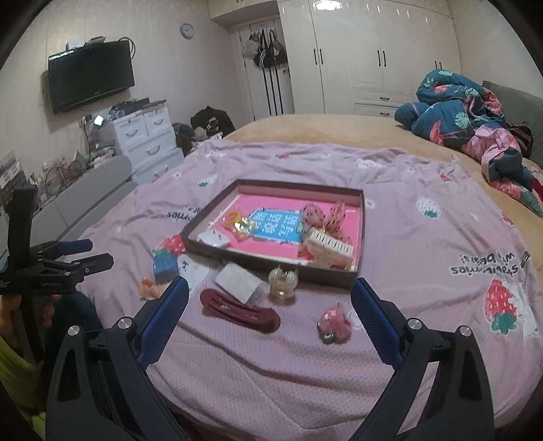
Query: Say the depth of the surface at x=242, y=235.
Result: 377 mm from the camera.
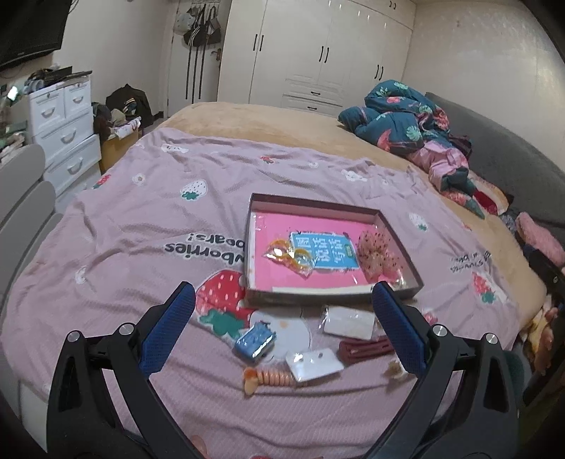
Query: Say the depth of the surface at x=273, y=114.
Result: 1296 mm from the camera.
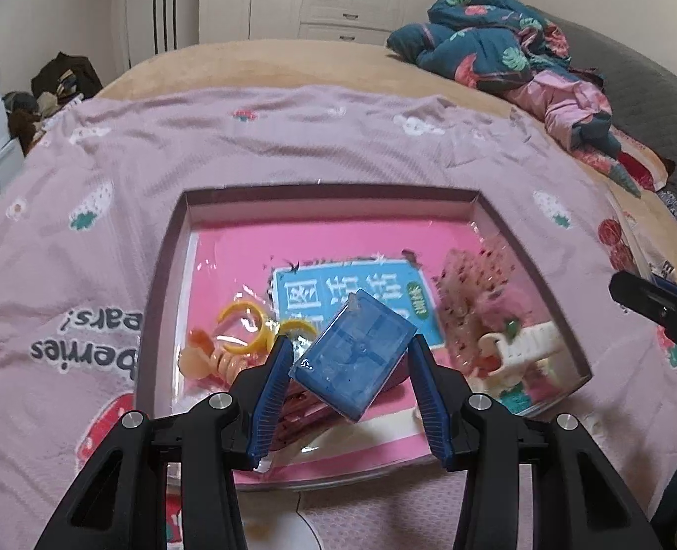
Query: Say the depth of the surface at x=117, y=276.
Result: 204 mm from the camera.
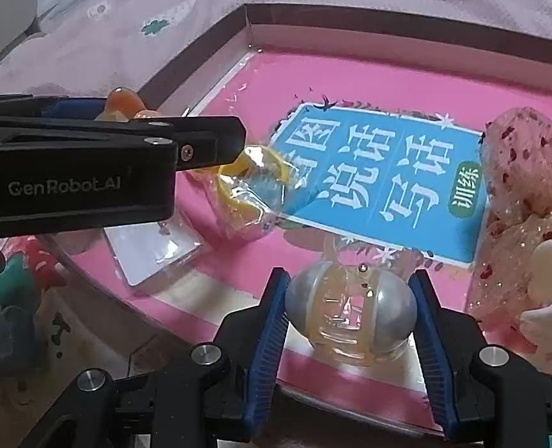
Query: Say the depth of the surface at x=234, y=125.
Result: 150 mm from the camera.
